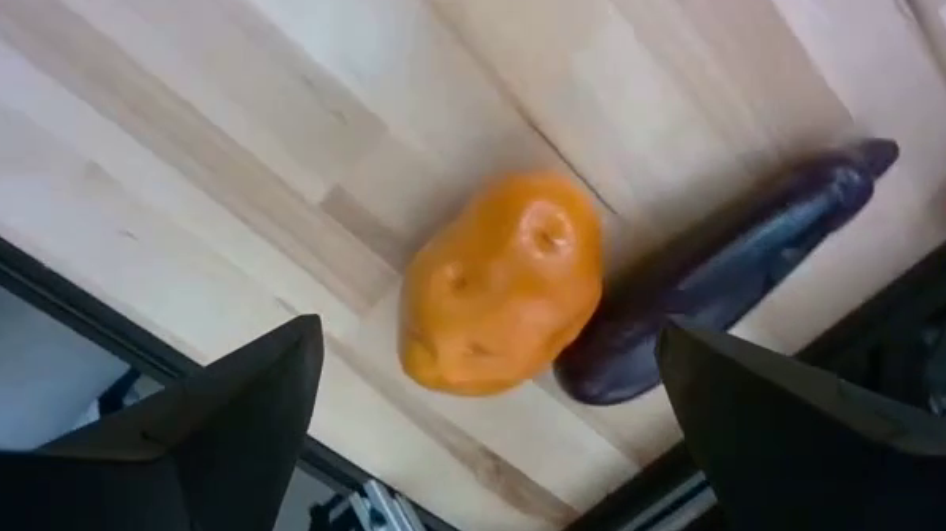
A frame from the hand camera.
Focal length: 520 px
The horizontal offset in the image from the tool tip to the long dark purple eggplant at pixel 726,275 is ten centimetres right.
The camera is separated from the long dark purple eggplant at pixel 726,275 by twenty centimetres.
